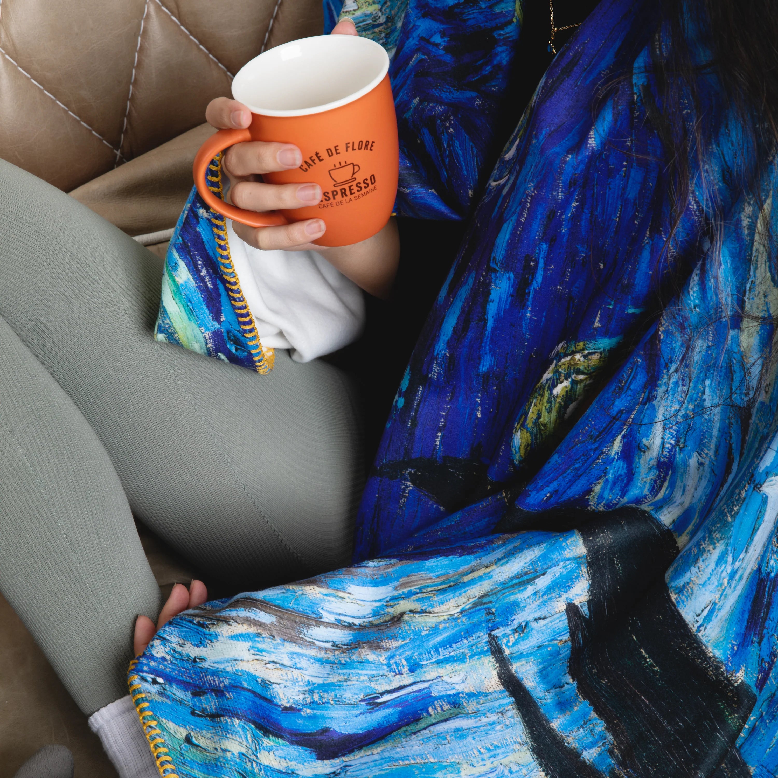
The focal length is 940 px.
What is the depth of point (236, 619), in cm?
50.5
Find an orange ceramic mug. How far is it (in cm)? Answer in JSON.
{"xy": [323, 130], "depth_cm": 44.6}
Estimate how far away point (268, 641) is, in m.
0.497
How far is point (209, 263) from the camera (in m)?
0.562
